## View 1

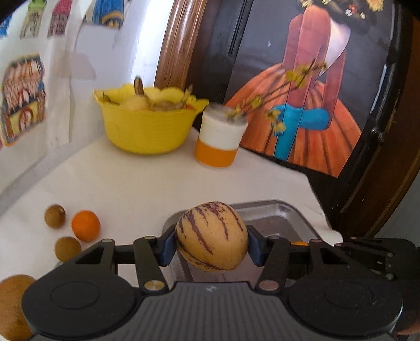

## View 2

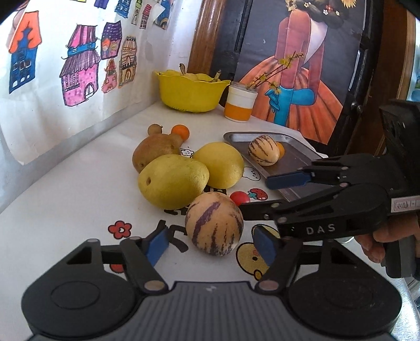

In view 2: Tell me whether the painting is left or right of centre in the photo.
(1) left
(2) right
1
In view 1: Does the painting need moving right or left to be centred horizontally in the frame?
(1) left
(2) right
1
